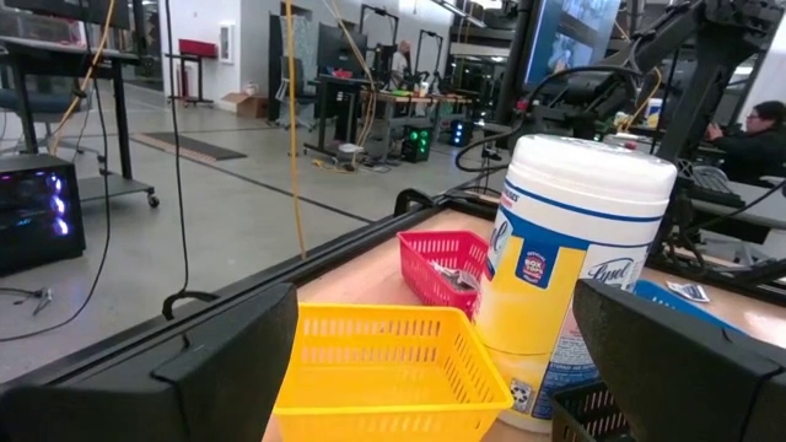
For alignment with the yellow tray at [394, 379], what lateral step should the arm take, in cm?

Left 1.2 cm

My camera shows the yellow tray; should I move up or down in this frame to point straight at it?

Down

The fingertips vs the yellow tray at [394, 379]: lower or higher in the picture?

Higher

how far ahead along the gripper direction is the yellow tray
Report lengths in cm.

~16.7 cm

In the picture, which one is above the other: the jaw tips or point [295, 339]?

The jaw tips

